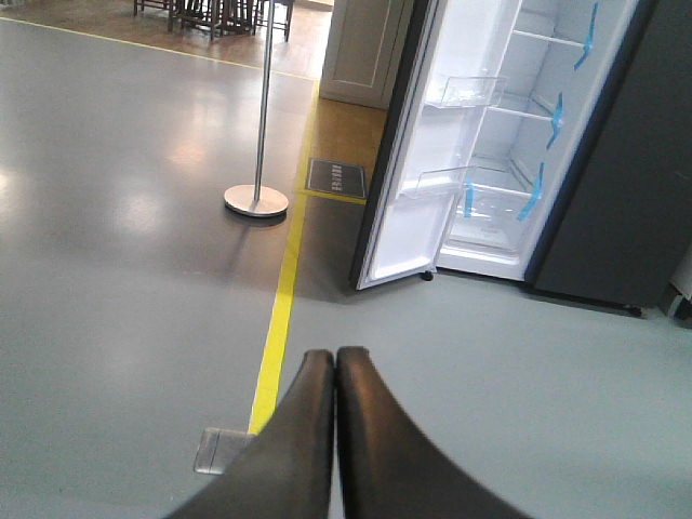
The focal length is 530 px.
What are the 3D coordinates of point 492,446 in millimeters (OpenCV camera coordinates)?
(394, 514, 1323)

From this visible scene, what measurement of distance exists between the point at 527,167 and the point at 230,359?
137.5cm

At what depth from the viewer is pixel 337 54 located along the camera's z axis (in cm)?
408.3

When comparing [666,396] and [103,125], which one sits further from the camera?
[103,125]

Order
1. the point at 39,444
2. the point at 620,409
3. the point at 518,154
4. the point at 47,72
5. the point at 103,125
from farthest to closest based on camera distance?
the point at 47,72, the point at 103,125, the point at 518,154, the point at 620,409, the point at 39,444

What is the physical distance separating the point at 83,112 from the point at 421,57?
225.2 cm

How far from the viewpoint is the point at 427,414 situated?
54.17 inches

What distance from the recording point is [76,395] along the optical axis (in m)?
1.246

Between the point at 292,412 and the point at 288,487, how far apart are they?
21mm

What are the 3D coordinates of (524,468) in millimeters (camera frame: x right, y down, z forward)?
(457, 550, 1277)

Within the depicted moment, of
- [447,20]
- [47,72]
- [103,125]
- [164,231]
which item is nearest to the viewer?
[447,20]

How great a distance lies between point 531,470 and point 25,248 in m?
1.618

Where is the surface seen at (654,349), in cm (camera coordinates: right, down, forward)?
(109.1, 38.2, 182.1)

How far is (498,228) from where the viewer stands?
79.01 inches

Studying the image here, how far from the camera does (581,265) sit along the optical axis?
6.325 ft

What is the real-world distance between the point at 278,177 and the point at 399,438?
2.573 m

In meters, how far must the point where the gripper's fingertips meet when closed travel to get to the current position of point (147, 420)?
1.233

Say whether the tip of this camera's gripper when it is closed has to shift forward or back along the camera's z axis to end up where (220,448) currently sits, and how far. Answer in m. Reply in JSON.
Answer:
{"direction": "forward", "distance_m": 1.060}

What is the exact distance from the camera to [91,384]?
1.280 metres

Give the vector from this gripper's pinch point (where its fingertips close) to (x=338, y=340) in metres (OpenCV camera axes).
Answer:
(0.020, 0.275, 1.457)

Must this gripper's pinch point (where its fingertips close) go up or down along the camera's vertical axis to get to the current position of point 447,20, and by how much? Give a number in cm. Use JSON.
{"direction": "up", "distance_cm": 58.6}

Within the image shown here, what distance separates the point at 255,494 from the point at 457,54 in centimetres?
155.1

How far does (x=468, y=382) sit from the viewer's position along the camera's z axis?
1.512m

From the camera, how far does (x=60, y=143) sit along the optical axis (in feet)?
8.363

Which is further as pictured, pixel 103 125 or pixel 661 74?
pixel 103 125

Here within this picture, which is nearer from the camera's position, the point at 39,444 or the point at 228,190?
the point at 39,444

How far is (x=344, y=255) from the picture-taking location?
203.6 centimetres
